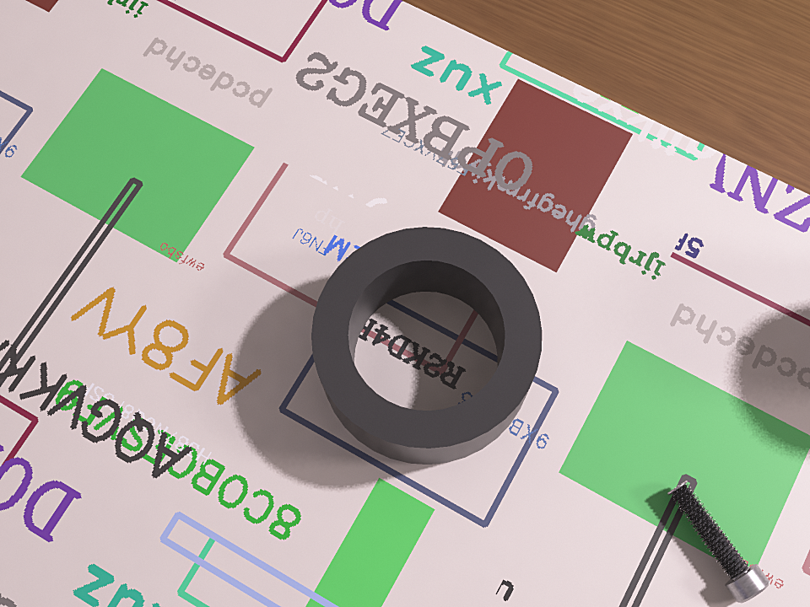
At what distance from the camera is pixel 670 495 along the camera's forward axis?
0.50 meters

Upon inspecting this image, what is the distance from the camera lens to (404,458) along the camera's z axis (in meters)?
0.50

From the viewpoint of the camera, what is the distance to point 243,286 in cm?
54.3

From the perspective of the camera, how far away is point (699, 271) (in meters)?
0.54

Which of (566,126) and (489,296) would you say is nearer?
(489,296)

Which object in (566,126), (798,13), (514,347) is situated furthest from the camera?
(798,13)

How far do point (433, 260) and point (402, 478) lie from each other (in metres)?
0.11

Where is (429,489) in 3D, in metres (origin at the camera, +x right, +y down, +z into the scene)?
(0.013, 0.095, 0.507)

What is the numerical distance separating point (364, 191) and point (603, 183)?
13.4 centimetres

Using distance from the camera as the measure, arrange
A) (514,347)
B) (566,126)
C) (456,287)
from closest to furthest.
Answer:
(514,347) < (456,287) < (566,126)

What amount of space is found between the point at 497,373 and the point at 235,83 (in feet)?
0.79

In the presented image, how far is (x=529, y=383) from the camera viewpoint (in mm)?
475

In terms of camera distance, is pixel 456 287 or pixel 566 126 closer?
pixel 456 287

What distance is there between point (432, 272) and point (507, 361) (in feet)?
0.21

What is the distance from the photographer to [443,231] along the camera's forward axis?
499 millimetres

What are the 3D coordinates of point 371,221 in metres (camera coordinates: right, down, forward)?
(-0.019, -0.046, 0.554)

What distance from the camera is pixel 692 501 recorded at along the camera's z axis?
49.1 centimetres

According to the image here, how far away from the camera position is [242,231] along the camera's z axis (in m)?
0.55

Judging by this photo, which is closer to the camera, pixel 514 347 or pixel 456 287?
pixel 514 347

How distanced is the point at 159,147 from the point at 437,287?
0.595ft

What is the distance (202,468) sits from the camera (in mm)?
512

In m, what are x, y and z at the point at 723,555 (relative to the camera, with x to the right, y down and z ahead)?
(0.154, 0.122, 0.483)

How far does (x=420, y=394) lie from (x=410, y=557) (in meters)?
0.08
